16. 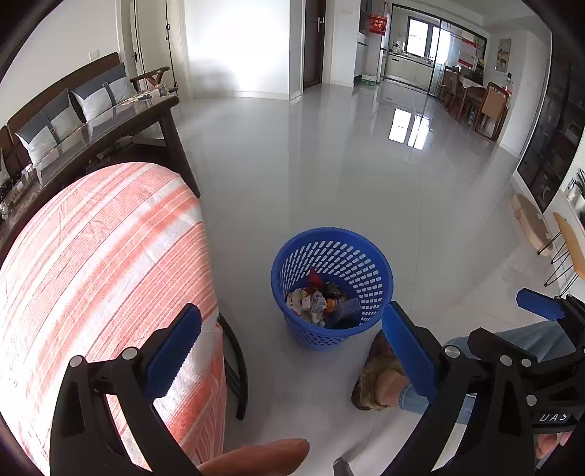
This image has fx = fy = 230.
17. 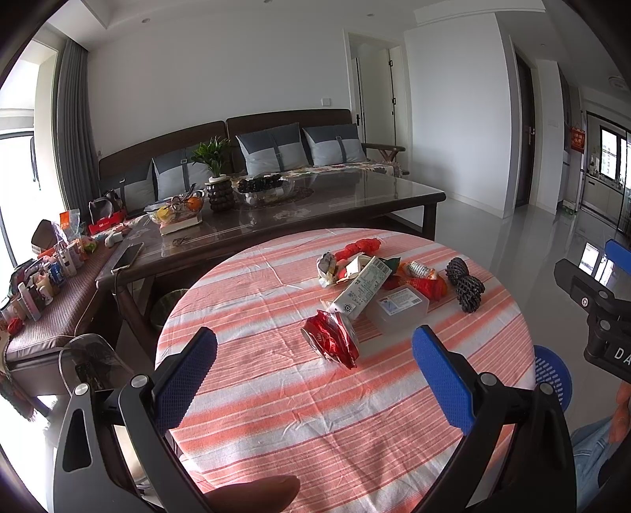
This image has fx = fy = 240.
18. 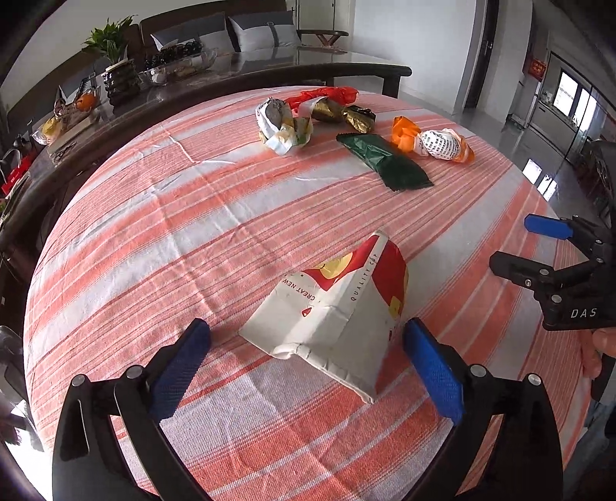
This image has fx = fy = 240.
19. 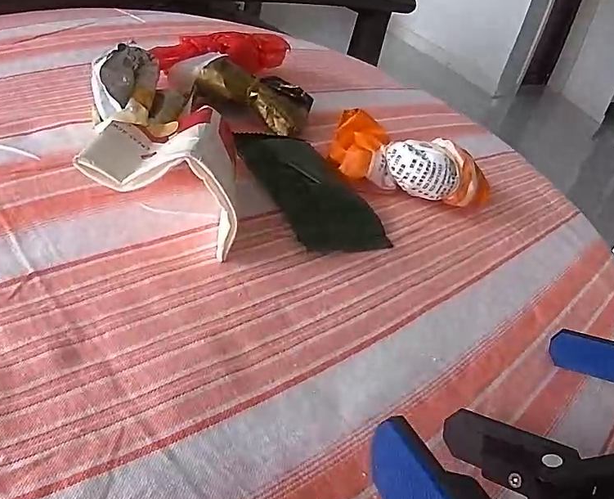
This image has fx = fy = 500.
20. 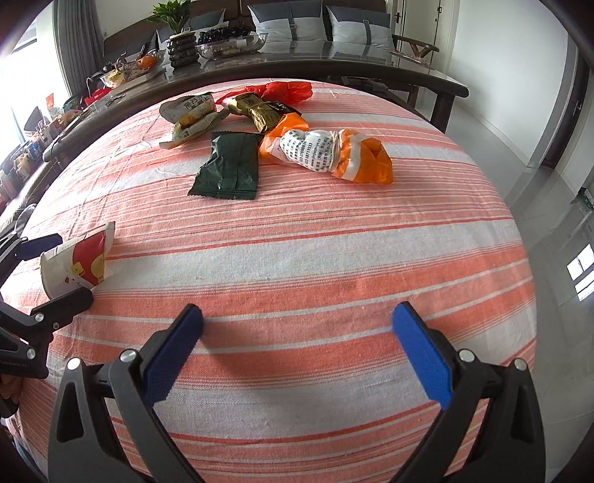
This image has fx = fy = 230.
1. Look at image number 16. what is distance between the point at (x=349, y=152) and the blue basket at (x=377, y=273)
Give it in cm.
103.5
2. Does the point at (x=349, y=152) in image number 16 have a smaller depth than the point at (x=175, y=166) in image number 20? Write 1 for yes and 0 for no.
0
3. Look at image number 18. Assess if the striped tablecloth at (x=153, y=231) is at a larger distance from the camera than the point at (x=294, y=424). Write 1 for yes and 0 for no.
1
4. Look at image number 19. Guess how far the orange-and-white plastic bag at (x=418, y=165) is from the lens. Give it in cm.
26.6
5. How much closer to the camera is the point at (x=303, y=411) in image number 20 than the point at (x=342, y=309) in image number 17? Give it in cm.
23.9
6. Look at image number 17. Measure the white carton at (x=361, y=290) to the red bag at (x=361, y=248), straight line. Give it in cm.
19.9
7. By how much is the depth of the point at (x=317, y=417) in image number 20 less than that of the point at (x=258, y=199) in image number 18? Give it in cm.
8.6
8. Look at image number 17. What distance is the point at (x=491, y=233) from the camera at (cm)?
167.9
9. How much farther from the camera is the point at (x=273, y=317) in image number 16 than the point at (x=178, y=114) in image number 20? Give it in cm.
43.0
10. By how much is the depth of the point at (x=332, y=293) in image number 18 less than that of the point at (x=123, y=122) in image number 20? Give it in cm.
21.9
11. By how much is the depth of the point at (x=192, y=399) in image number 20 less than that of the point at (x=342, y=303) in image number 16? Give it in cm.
48.2
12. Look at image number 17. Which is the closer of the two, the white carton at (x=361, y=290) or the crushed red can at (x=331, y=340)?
crushed red can
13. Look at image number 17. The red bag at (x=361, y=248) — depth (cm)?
52.7
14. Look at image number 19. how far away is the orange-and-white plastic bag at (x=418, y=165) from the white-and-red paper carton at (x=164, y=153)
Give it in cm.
14.0
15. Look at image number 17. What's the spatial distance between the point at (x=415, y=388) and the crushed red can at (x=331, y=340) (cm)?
12.5
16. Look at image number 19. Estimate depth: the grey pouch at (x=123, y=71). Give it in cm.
24.3
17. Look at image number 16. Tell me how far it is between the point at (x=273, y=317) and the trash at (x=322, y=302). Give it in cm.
17.6
